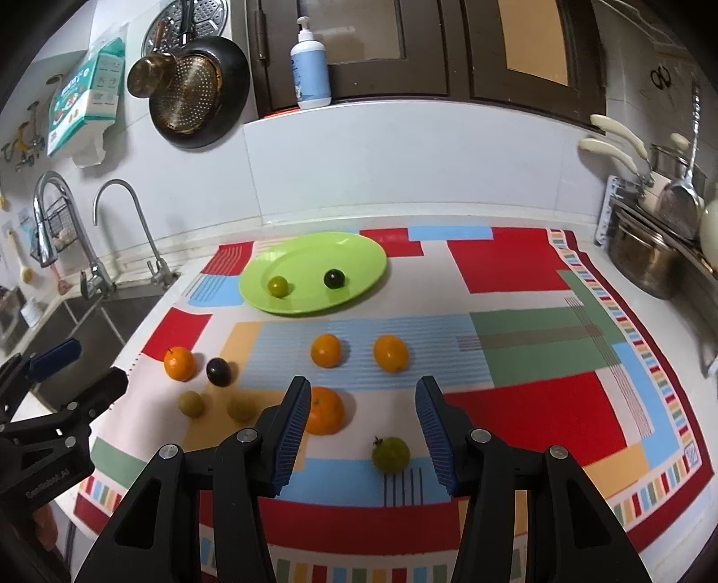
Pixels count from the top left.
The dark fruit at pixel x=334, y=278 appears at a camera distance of 35 centimeters.
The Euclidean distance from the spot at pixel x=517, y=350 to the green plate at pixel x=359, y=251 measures 27 centimeters.
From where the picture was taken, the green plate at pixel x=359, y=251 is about 42 centimeters away.
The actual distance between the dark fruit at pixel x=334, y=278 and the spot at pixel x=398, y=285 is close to 9 centimeters.
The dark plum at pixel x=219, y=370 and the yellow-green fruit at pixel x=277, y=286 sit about 14 centimeters from each other.
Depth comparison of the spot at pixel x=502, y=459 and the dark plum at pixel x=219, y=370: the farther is the dark plum at pixel x=219, y=370.
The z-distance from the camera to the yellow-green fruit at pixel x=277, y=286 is 35 centimeters.
